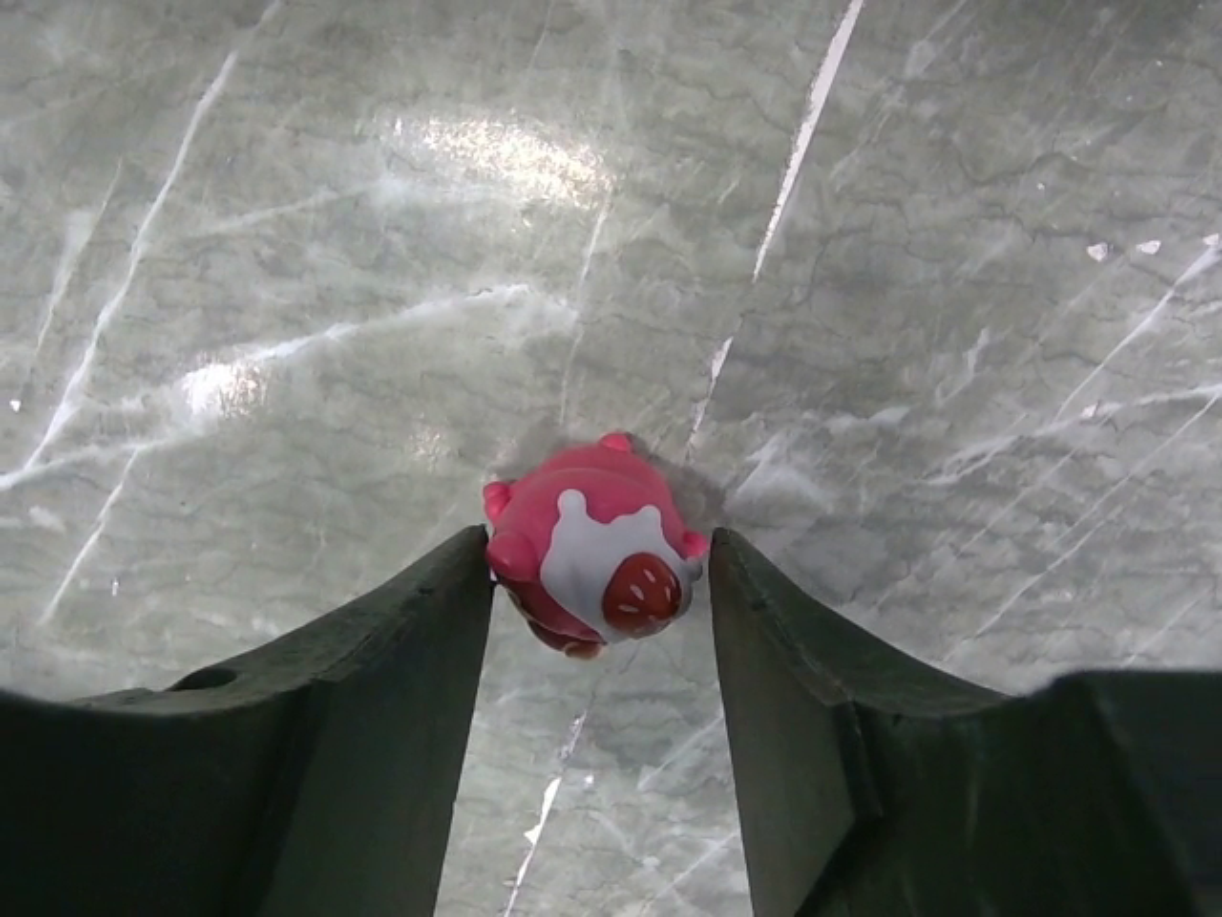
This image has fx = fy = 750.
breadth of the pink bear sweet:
3.8 cm
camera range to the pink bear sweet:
14.3 cm
